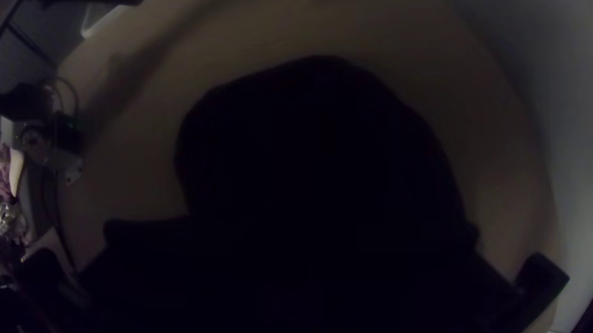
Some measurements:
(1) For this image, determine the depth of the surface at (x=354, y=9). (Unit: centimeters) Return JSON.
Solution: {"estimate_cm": 25.3}
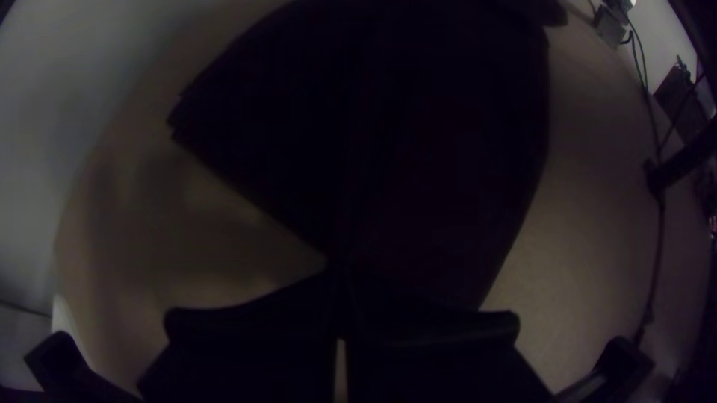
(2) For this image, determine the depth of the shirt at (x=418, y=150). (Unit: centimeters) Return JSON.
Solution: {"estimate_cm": 16.3}
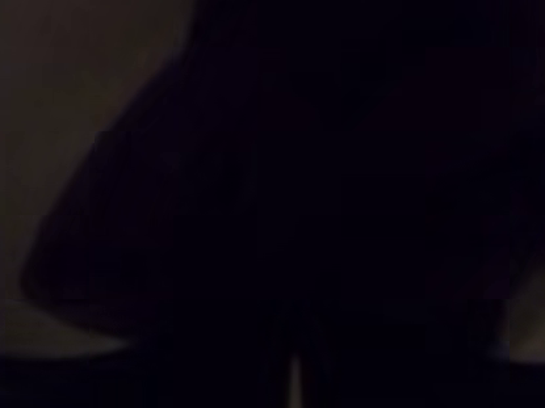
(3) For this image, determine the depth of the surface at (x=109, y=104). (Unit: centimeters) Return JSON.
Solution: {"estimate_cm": 29.7}
